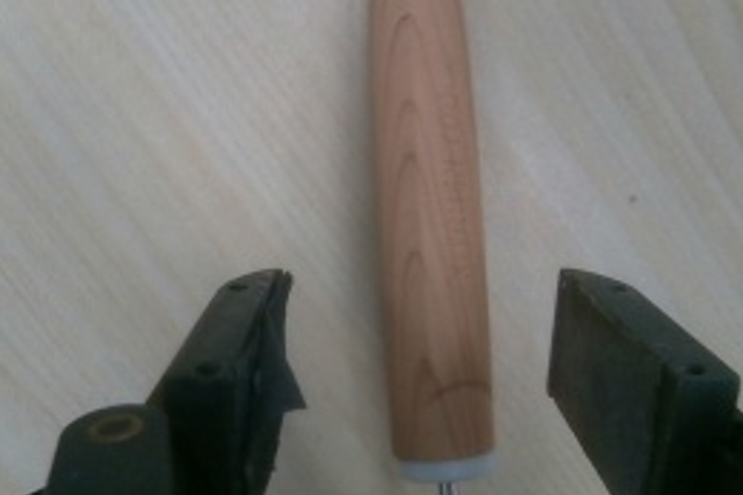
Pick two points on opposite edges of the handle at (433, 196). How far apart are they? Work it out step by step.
True size: about 2.1 cm
Opposite edges: (377, 200), (477, 194)
Apparent size = sqrt((477 - 377)^2 + (200 - 194)^2) = 100 px
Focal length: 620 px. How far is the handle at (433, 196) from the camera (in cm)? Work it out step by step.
Distance from the camera = focal length * true size / apparent size = 620 * 2.1 / 100 = 13.0 cm
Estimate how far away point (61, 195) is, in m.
0.138
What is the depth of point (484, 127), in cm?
14.4
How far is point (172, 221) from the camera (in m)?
0.140
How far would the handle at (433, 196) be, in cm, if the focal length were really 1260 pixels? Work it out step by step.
Distance from the camera = focal length * true size / apparent size = 1260 * 2.1 / 100 = 26.5 cm
